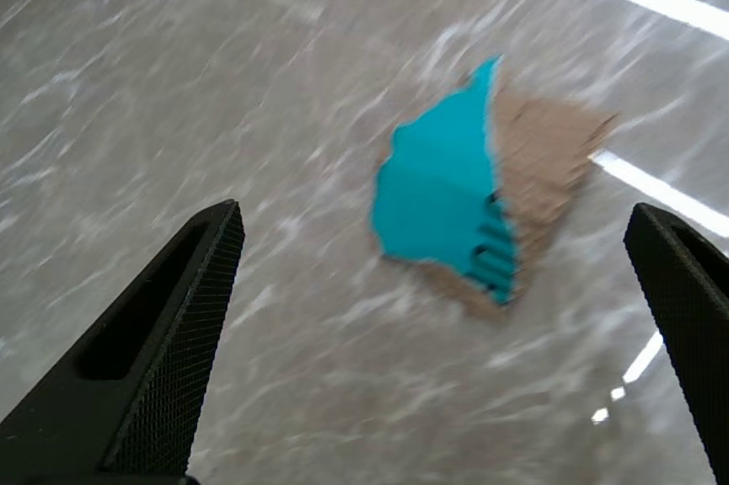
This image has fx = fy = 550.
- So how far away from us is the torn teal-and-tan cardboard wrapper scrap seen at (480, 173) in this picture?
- 24.0cm or so.
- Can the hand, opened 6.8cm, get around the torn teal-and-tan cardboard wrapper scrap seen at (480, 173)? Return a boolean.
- False
